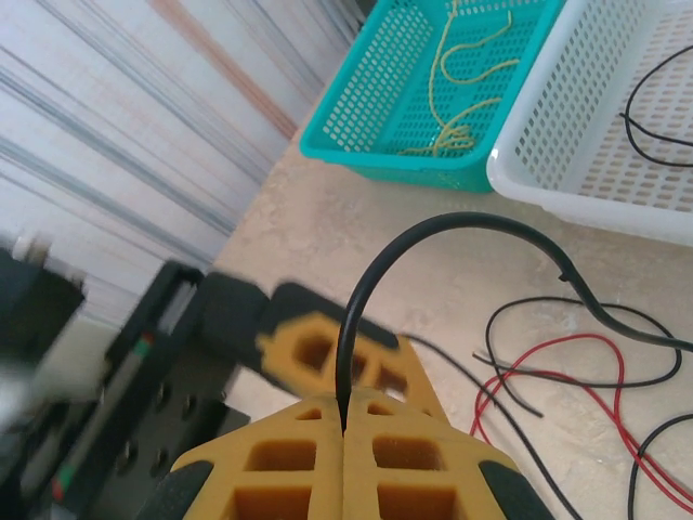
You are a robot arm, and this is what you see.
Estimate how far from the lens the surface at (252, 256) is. 67 centimeters.
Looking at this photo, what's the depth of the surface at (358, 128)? 59 centimeters or so.
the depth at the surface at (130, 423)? Its depth is about 12 centimeters.
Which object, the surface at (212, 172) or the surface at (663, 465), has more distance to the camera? Probably the surface at (212, 172).
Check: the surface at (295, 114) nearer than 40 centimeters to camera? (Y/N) N.
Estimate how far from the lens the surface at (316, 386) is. About 12 centimeters from the camera.
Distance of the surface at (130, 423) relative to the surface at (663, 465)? Close to 36 centimeters.
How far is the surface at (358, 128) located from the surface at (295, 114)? Around 28 centimeters, point to point.
